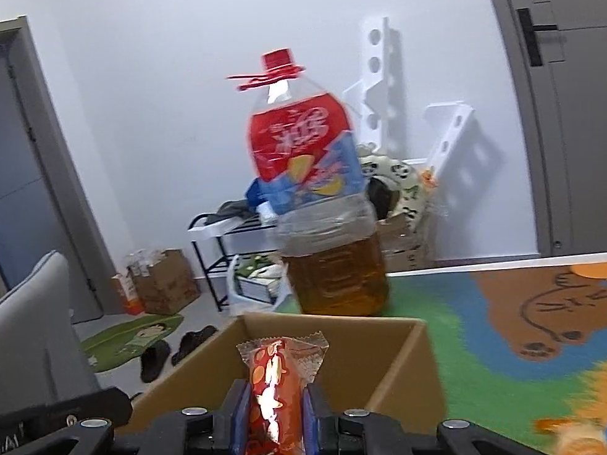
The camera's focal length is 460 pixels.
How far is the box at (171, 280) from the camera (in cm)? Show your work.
Actual size ≈ 35.0 cm
Edges: (138, 295), (192, 272)
Size in the image = √((192 − 138)² + (295 − 272)²) = 59 px
Distance = focal length × actual size / size in the image = 460 × 35.0 / 59 = 272.9 cm
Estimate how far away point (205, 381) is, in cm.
32.6
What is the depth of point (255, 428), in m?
0.12
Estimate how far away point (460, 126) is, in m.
1.53
